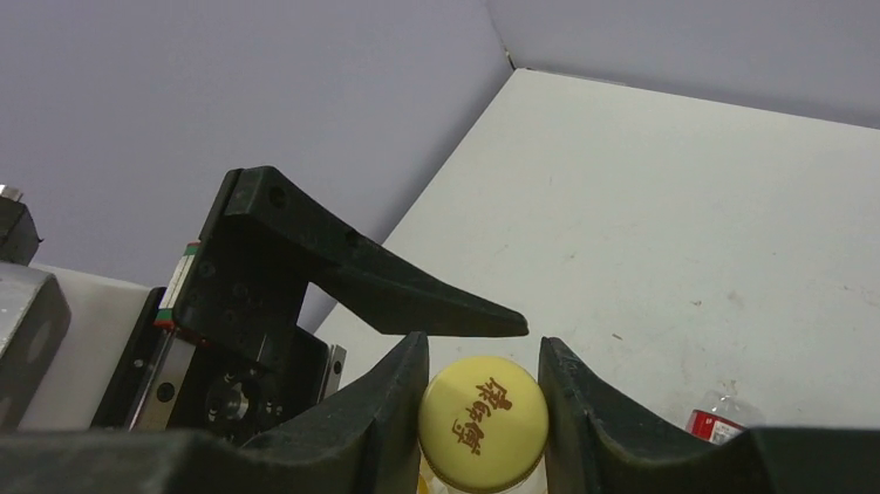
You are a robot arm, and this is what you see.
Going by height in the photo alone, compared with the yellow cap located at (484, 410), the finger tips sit higher.
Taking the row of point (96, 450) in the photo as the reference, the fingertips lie above it.
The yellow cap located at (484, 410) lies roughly 3.8 centimetres from the fingertips.
